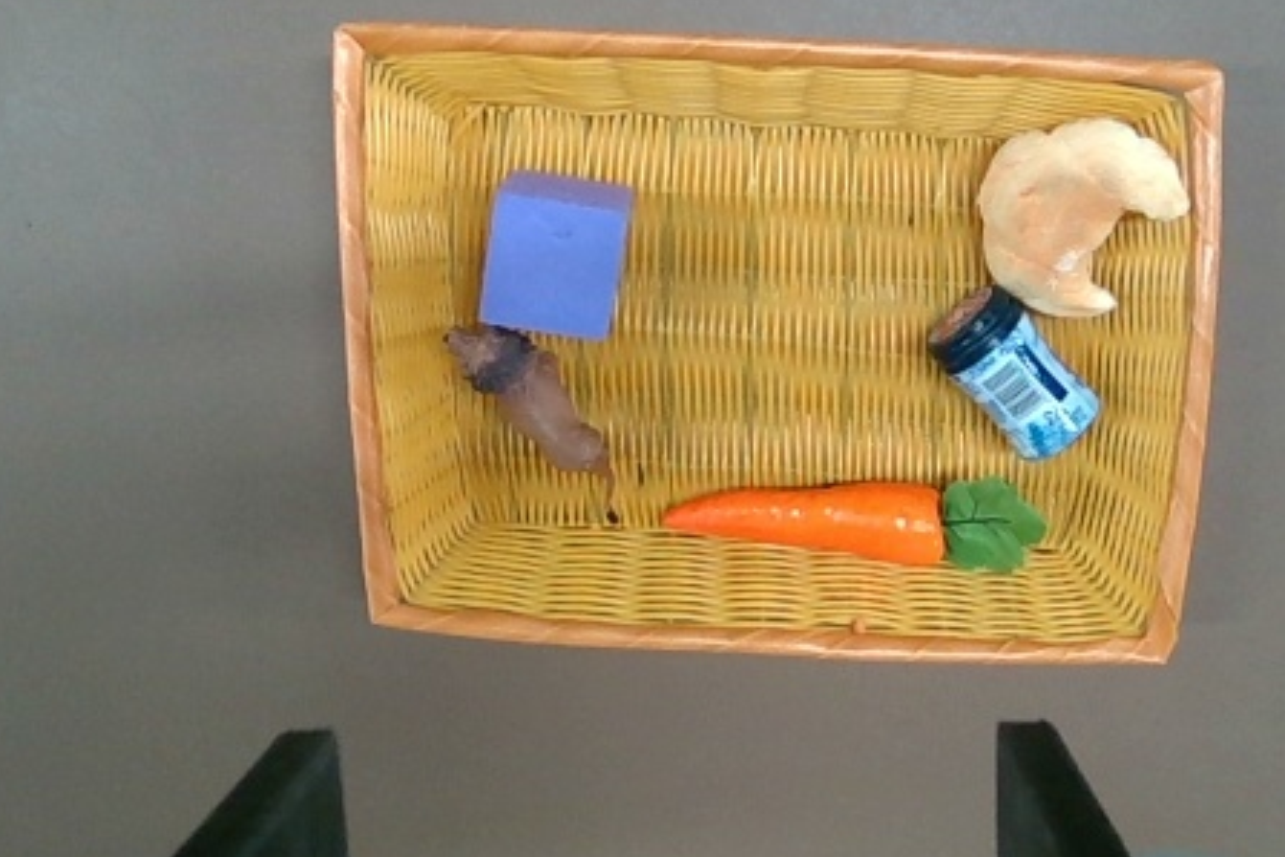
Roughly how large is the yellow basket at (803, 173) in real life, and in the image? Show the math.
True span ≈ 39.5 cm
Edges: (349, 326), (1210, 368)
Span in the image = √((1210 - 349)² + (368 - 326)²) = 862 px
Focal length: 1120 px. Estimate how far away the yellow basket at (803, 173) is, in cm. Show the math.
Depth = focal length · true span / span in the image = 1120 · 39.5 / 862 = 51.3 cm
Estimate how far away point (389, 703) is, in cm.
60.6
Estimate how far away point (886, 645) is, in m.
0.540
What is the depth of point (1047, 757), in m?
0.135
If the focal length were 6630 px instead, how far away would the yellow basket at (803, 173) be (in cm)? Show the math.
Depth = focal length · true span / span in the image = 6630 · 39.5 / 862 = 303.8 cm
